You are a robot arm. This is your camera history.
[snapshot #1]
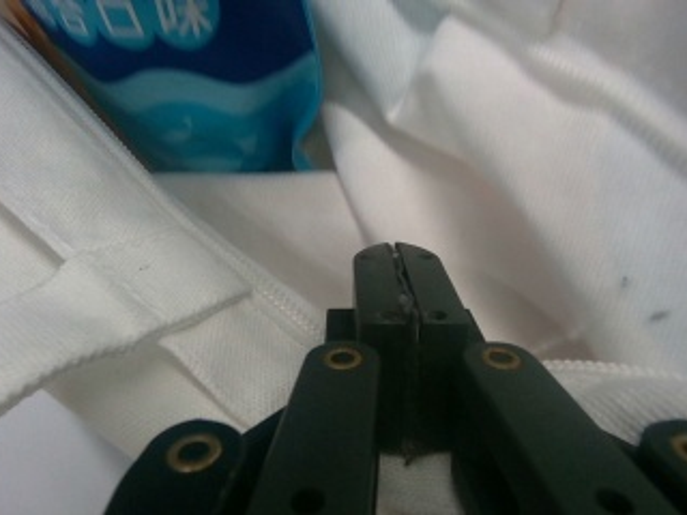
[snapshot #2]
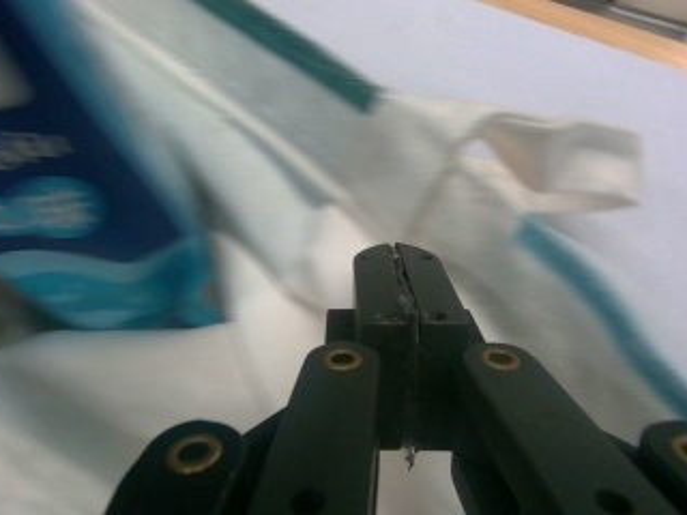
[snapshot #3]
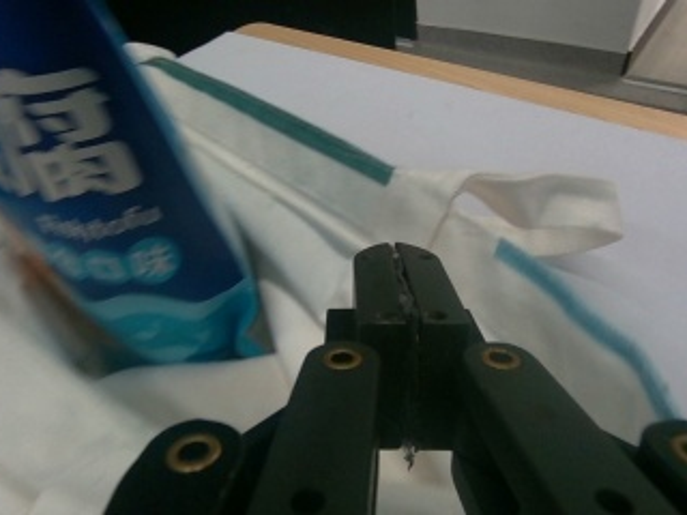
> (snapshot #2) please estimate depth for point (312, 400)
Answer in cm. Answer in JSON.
{"answer_cm": 6.4}
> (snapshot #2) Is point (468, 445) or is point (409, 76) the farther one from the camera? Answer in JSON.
{"answer": "point (409, 76)"}
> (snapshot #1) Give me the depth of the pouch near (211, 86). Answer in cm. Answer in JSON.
{"answer_cm": 12.8}
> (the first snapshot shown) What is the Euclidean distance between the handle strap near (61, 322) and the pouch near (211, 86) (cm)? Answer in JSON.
{"answer_cm": 7.3}
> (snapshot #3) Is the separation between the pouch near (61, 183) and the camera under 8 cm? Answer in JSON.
{"answer": false}
